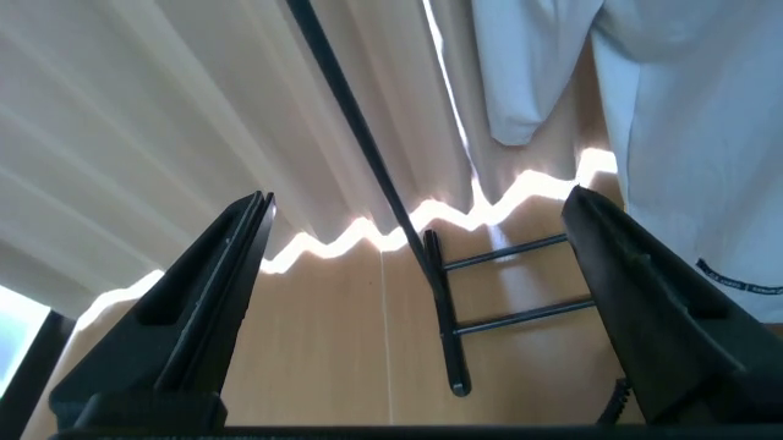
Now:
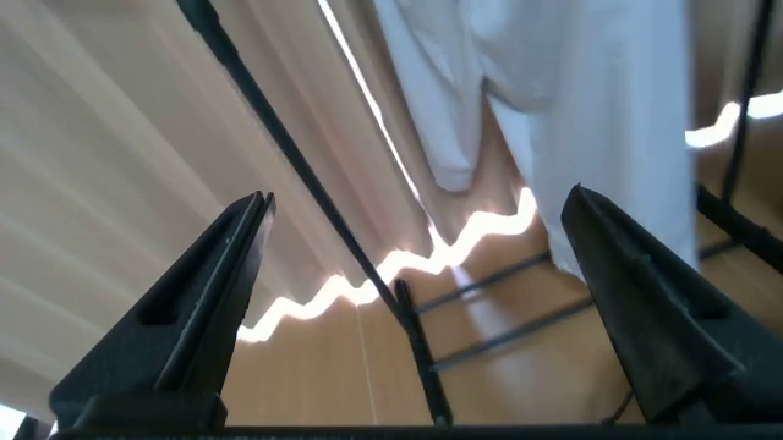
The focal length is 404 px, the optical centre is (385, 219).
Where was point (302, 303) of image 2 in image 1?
[324, 242]
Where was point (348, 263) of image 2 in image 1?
[377, 206]
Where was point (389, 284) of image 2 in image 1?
[419, 233]
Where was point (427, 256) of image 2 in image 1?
[465, 210]
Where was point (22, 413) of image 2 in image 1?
[45, 307]
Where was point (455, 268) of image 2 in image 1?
[492, 227]
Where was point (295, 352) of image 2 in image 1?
[312, 291]
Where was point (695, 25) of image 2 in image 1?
out of view
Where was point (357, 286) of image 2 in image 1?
[385, 233]
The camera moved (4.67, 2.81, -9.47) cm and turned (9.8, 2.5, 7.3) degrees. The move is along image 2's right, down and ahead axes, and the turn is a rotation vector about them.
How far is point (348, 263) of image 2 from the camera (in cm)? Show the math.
In image 1: (377, 206)
Lens distortion: small
With the camera's turn undone = (377, 206) rotated by (-9.8, -2.5, -7.3) degrees = (362, 278)
Disparity in y = 278 - 263 = 15 px
Pixels from centre = 278 - 219 = 59 px
Depth = (focal length × move down - pixels from centre × move ahead) / disparity = (404 × 2.81 - 59 × (-9.47)) / 15 = (1135.24 - (-558.73)) / 15 = 1693.97 / 15 = 112.9 cm
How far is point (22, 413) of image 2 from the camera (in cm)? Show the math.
In image 1: (45, 307)
Lens distortion: small
With the camera's turn undone = (45, 307) rotated by (-9.8, -2.5, -7.3) degrees = (10, 438)
Disparity in y = 438 - 413 = 25 px
Pixels from centre = 438 - 219 = 219 px
Depth = (focal length × move down - pixels from centre × move ahead) / disparity = (404 × 2.81 - 219 × (-9.47)) / 25 = (1135.24 - (-2073.93)) / 25 = 3209.17 / 25 = 128.4 cm
